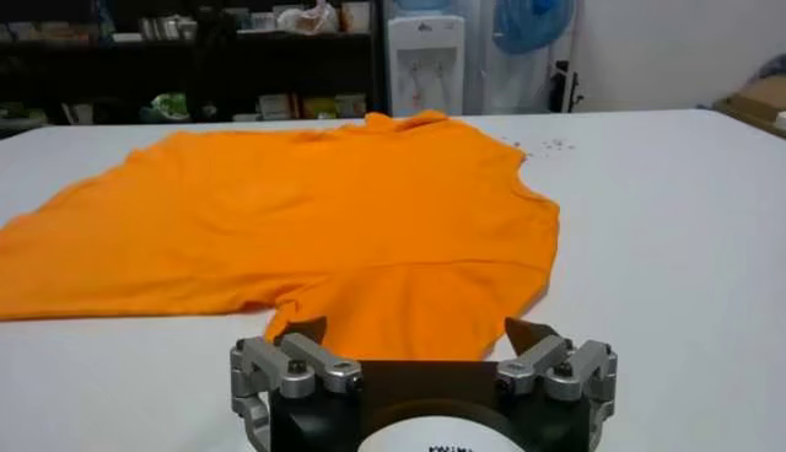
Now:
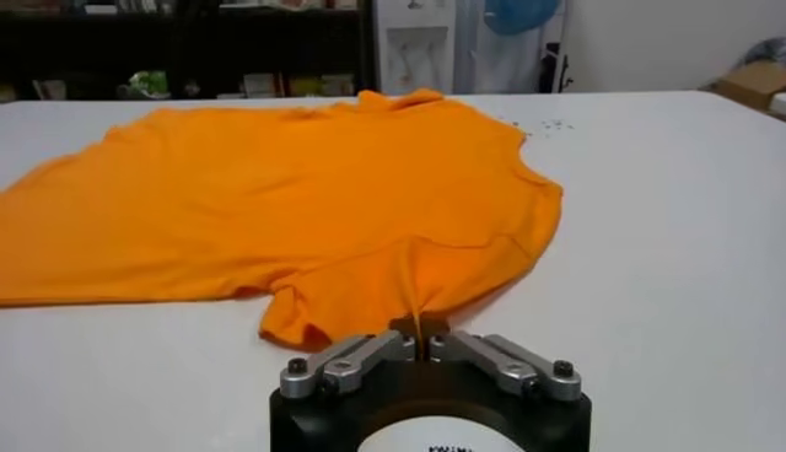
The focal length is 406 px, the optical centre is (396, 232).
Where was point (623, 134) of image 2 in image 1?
[623, 153]
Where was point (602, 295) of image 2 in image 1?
[591, 313]
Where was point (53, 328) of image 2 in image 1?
[72, 341]
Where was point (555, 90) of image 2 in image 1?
[565, 107]
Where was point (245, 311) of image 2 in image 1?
[250, 324]
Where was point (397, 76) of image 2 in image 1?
[407, 96]
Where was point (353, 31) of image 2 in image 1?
[364, 53]
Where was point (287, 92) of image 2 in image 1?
[302, 112]
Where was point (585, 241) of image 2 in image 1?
[578, 260]
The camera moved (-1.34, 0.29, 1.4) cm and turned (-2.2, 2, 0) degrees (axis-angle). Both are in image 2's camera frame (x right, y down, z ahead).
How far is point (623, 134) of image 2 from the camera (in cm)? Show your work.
In image 1: (623, 153)
Lens distortion: small
Corrected for the turn = (623, 153) rotated by (2.2, -2, 0) degrees = (606, 138)
Parallax in x = 606 - 623 = -17 px
Pixels from centre = 606 - 396 = 210 px
Depth = (focal length × move right - pixels from centre × move ahead) / parallax = (406 × (-1.34) - 210 × 1.4) / (-17) = (-544.04 - 294) / (-17) = -838.04 / (-17) = 49.3 cm
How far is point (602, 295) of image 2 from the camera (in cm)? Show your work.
In image 1: (591, 313)
Lens distortion: small
Corrected for the turn = (591, 313) rotated by (2.2, -2, 0) degrees = (573, 296)
Parallax in x = 573 - 602 = -29 px
Pixels from centre = 573 - 396 = 177 px
Depth = (focal length × move right - pixels from centre × move ahead) / parallax = (406 × (-1.34) - 177 × 1.4) / (-29) = (-544.04 - 247.8) / (-29) = -791.84 / (-29) = 27.3 cm
